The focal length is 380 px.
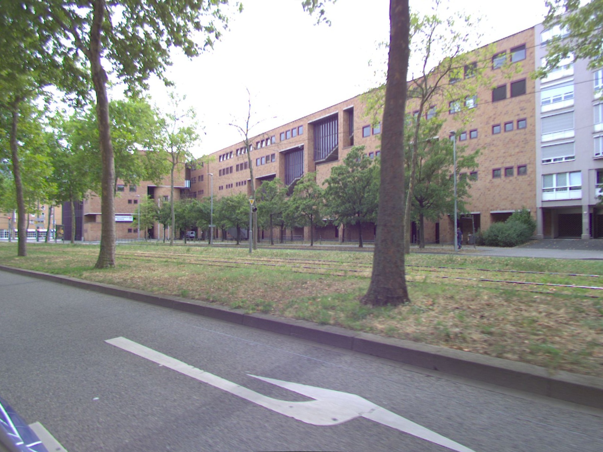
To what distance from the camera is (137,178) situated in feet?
139

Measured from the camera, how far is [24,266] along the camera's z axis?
15276mm

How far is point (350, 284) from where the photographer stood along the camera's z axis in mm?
8637

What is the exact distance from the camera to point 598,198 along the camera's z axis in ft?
104

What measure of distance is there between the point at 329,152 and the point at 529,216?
106 ft

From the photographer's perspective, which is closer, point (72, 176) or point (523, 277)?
point (523, 277)

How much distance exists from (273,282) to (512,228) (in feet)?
103

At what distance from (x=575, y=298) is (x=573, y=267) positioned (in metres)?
7.27

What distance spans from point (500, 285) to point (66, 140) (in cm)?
5205

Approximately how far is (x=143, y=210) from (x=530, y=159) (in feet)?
230

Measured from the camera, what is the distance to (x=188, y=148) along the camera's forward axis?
3227 cm

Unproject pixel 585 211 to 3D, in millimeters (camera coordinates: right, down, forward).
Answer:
(27271, -1379, 36108)

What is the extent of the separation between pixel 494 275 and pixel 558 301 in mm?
5551

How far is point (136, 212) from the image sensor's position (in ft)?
255

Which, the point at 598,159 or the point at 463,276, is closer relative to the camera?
the point at 463,276

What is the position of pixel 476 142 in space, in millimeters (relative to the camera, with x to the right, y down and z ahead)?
(18614, -8661, 39948)

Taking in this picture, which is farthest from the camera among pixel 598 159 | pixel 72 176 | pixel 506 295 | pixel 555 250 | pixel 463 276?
pixel 72 176

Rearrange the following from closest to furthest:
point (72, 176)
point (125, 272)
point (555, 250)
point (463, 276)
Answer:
1. point (463, 276)
2. point (125, 272)
3. point (555, 250)
4. point (72, 176)

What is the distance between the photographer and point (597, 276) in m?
11.0

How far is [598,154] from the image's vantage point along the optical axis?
104ft

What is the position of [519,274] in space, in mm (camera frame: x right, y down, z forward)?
(6864, 1490, 11853)

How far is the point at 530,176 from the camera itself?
3584 cm

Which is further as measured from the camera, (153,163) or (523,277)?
(153,163)
